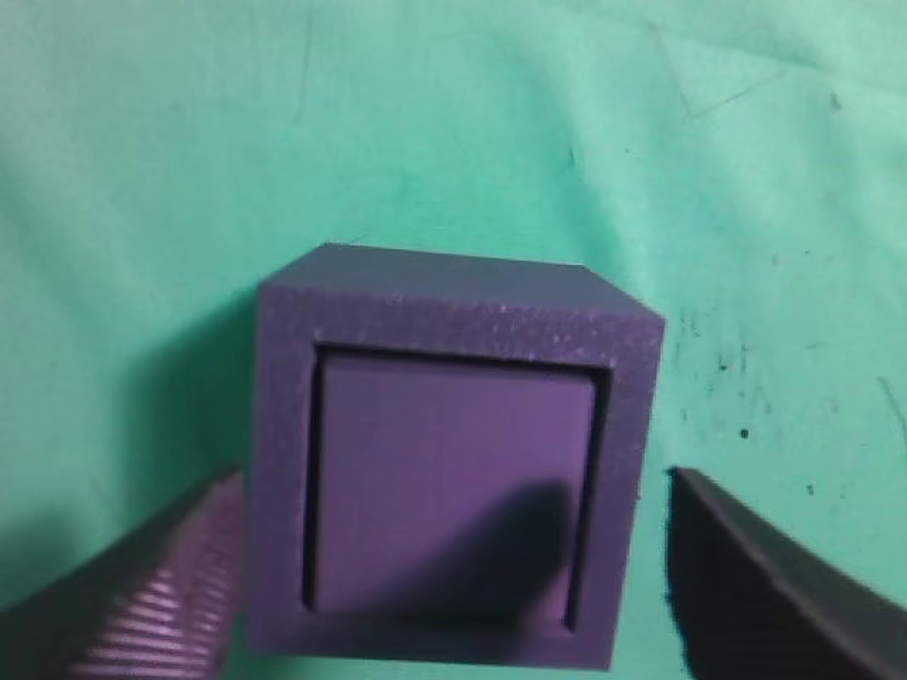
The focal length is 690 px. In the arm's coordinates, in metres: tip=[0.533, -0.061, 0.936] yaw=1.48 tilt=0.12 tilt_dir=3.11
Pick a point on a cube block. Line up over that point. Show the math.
Cube block: pixel (438, 425)
Where the gripper would land: (448, 404)
Gap right in the picture: about -0.002 m
Gap up in the picture: about -0.005 m
Picture right, in the arm's axes = (cos(yaw), sin(yaw)) = (cos(1.48), sin(1.48)) = (0.091, 0.996)
Picture up, in the arm's axes = (-sin(yaw), cos(yaw)) = (-0.996, 0.091)
Move = gap right * picture right + gap up * picture up = -0.002 * (0.091, 0.996) + (-0.005) * (-0.996, 0.091) = (0.005, -0.002) m
New position = tip + move = (0.533, -0.061) + (0.005, -0.002) = (0.538, -0.063) m
Length of the move = sqrt(0.005^2 + (-0.002)^2) = 0.005 m
Already lined up (within 0.02 m)? 0.005 < 0.02, so yes
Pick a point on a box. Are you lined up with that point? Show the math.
Box: pixel (454, 482)
Where the gripper would land: (448, 404)
Gap right in the picture: about 0.002 m
Gap up in the picture: about -0.017 m
Picture right, in the arm's axes = (cos(yaw), sin(yaw)) = (cos(1.48), sin(1.48)) = (0.091, 0.996)
Picture up, in the arm's axes = (-sin(yaw), cos(yaw)) = (-0.996, 0.091)
Move = gap right * picture right + gap up * picture up = 0.002 * (0.091, 0.996) + (-0.017) * (-0.996, 0.091) = (0.017, 0.000) m
New position = tip + move = (0.533, -0.061) + (0.017, 0.000) = (0.550, -0.061) m
Length of the move = sqrt(0.017^2 + 0.000^2) = 0.017 m
Lined up (within 0.02 m)? 0.017 < 0.02, so yes
